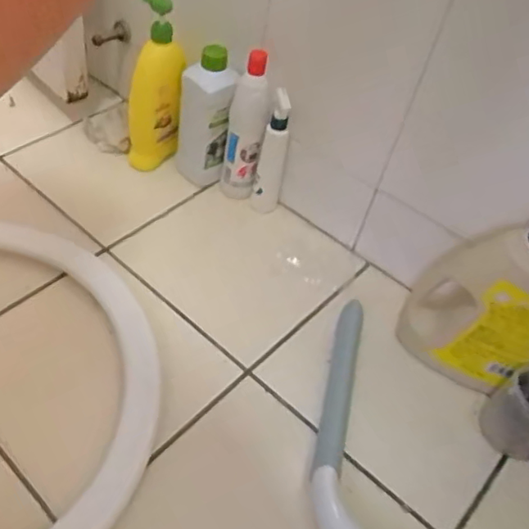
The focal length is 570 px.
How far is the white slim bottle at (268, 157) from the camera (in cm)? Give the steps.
Edge pixels: (285, 89), (262, 213)
Actual size ≈ 20.5 cm
Apparent size = √((285 − 262)² + (213 − 89)²) = 126 px
Depth = focal length × actual size / apparent size = 570 × 20.5 / 126 = 92.7 cm
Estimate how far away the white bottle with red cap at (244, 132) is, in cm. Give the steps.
Edge pixels: (264, 49), (228, 197)
Actual size ≈ 24.6 cm
Apparent size = √((264 − 228)² + (197 − 49)²) = 152 px
Depth = focal length × actual size / apparent size = 570 × 24.6 / 152 = 92.2 cm
